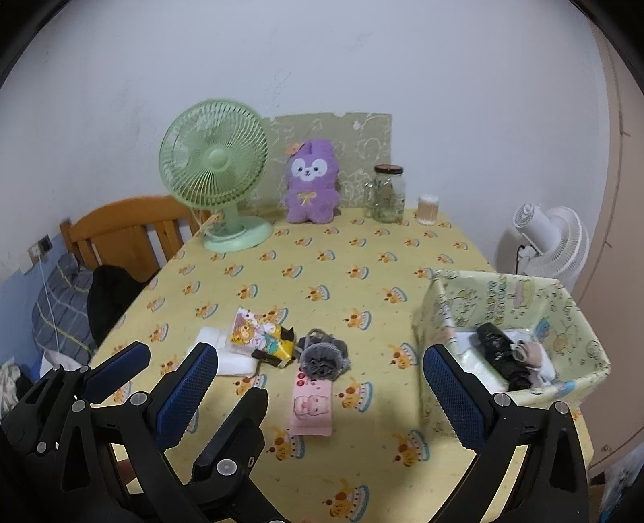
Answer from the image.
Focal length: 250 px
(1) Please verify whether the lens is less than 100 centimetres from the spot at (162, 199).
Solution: yep
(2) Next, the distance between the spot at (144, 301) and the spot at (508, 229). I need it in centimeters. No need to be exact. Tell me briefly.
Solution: Approximately 106 centimetres.
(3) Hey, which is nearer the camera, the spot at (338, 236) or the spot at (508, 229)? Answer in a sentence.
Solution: That's the spot at (338, 236).
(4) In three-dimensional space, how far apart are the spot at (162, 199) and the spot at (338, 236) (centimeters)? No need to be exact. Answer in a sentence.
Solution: I'd say 60 centimetres.
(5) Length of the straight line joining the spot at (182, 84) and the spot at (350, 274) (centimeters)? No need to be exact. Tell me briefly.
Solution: About 73 centimetres.
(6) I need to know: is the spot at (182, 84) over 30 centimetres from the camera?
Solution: yep
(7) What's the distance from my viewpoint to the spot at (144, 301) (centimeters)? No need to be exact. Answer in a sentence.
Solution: I'd estimate 39 centimetres.
